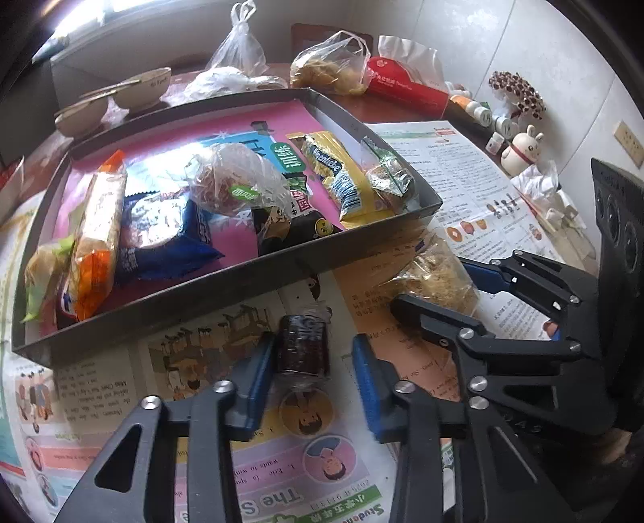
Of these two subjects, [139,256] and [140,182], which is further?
[140,182]

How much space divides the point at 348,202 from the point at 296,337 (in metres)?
0.091

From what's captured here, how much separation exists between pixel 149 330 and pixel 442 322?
155mm

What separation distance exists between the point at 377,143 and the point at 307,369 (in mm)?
190

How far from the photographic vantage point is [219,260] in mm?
134

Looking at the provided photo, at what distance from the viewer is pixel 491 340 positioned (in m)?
0.089

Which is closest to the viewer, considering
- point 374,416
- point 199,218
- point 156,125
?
point 374,416

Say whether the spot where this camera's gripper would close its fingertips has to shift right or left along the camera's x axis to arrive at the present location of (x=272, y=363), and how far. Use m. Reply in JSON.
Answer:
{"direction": "left", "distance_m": 0.019}

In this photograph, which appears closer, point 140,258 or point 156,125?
point 140,258

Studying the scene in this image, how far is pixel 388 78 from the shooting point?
34.4 cm

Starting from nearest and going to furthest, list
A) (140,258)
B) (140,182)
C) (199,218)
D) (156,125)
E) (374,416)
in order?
(374,416), (140,258), (199,218), (140,182), (156,125)

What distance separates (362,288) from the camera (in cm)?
15.5

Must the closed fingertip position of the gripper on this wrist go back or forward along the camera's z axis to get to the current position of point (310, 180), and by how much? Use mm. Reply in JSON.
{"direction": "forward", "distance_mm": 57}

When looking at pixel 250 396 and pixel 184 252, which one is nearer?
pixel 250 396

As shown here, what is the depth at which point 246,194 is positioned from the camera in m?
0.107

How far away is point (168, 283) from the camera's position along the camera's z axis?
0.379 feet

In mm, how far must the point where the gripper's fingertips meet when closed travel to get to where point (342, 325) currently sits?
19

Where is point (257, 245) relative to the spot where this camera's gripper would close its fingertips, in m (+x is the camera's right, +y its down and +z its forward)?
(-0.035, -0.053, 0.013)

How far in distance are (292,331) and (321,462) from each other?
7.0 centimetres

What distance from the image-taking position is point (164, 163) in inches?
6.95

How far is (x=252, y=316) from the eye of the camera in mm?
134

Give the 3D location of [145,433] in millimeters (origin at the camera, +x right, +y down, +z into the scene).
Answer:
(-51, 47, 49)

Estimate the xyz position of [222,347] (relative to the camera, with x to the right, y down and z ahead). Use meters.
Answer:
(-0.050, 0.038, 0.122)

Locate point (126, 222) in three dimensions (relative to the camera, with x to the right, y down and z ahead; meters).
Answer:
(-0.110, -0.031, 0.111)

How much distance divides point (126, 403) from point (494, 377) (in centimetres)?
17.9

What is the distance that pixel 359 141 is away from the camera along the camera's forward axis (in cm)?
20.9

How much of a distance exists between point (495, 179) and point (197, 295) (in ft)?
1.301
